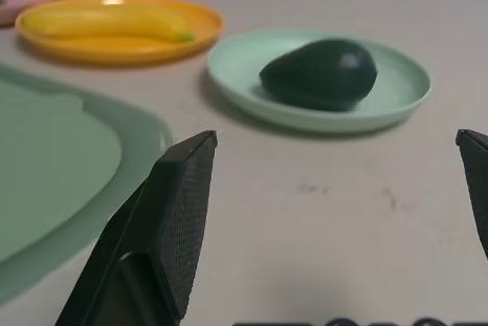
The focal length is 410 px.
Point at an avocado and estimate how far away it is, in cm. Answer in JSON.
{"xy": [328, 73], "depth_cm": 28.1}
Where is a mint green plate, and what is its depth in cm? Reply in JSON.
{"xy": [240, 57], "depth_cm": 35.9}
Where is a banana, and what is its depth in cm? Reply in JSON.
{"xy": [126, 20], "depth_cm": 40.1}
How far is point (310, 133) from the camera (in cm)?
28.2
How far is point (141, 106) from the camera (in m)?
0.29
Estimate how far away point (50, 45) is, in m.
0.34
